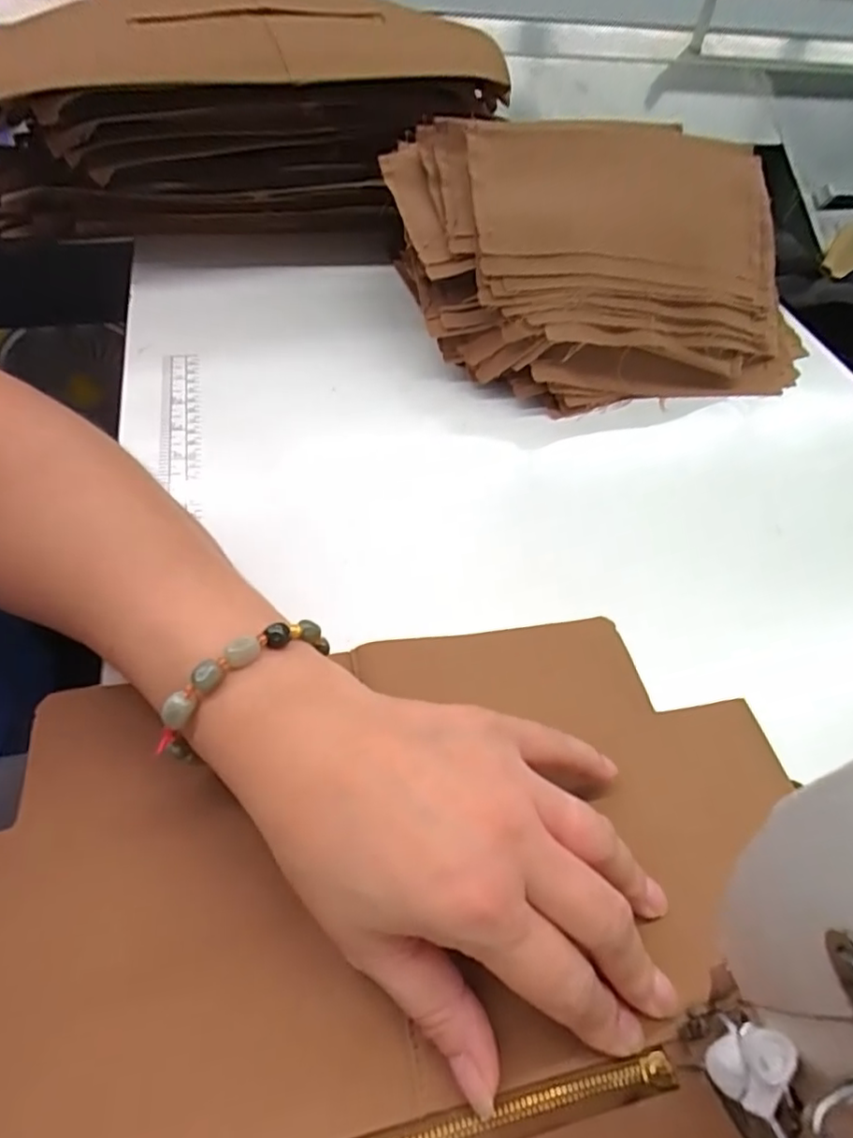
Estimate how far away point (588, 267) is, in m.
0.365
